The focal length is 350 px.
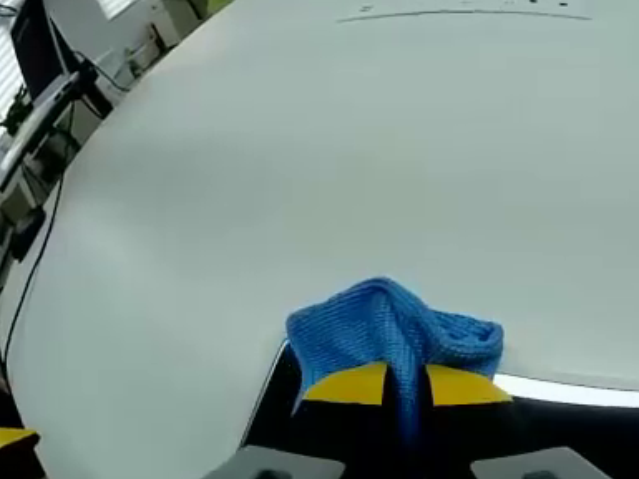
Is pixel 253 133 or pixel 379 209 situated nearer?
pixel 379 209

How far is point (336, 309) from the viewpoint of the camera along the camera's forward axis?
0.129 m

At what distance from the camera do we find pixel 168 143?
355mm

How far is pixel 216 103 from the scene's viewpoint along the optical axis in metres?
0.362

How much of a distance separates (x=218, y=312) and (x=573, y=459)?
18.8 cm

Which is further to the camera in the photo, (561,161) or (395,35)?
(395,35)

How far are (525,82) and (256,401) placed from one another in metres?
0.273

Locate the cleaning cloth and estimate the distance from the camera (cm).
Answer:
(394, 330), 11.3 cm

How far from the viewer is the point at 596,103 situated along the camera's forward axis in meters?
0.170

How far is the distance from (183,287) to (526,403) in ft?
0.681

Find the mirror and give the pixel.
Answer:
(634, 446)

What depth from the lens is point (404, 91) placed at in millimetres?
248

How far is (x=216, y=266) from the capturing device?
0.221 metres

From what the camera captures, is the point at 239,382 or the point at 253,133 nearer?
the point at 239,382

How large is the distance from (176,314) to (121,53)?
4.575 m

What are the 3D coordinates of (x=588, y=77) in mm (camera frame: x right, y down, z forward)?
(199, -123, 185)

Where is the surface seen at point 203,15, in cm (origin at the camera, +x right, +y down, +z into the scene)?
(-157.9, -266.1, 350.0)

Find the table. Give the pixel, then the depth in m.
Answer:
(502, 138), 0.187 m

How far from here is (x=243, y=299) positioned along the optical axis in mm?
198

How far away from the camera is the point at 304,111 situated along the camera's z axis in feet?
0.918
